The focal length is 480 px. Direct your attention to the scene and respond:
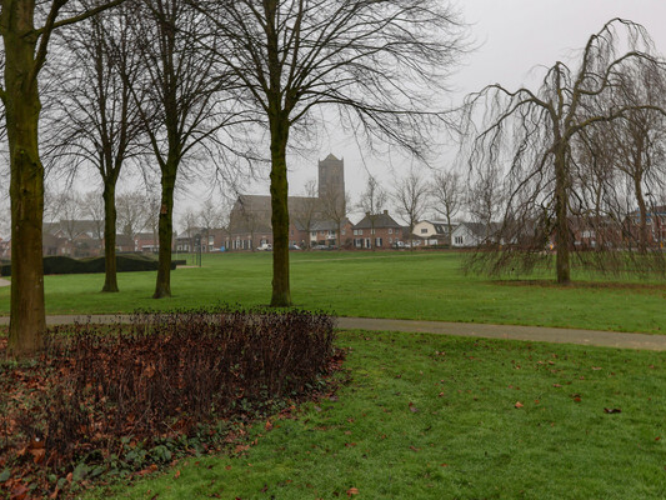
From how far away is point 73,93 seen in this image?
17631mm

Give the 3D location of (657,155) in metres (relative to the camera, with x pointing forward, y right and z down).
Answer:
(16.37, 11.22, -3.25)

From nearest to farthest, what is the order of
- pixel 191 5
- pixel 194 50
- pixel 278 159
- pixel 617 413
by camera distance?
pixel 617 413
pixel 191 5
pixel 194 50
pixel 278 159

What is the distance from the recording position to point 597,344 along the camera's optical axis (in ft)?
29.1

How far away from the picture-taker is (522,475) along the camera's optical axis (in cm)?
411

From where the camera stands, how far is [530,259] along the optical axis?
1906cm

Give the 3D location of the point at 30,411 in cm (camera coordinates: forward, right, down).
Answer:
(499, -313, 168)

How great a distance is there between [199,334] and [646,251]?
16489 mm

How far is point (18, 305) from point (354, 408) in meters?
5.58

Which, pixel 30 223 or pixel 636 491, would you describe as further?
pixel 30 223

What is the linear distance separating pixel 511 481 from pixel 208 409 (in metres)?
3.00

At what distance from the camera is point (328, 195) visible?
75.3 meters

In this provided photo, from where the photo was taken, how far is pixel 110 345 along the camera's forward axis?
7809mm

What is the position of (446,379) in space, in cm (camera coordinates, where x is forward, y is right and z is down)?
(692, 165, 188)

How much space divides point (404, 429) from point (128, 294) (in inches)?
656

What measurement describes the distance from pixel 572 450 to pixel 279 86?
36.6 ft

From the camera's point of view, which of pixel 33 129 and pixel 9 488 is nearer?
pixel 9 488

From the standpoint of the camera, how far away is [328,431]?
16.6 feet

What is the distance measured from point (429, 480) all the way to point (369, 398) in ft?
6.92

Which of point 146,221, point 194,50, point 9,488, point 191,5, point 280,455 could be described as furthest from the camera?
point 146,221

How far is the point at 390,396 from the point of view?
616 centimetres

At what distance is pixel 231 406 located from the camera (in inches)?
214

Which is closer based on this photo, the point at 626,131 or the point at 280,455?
the point at 280,455
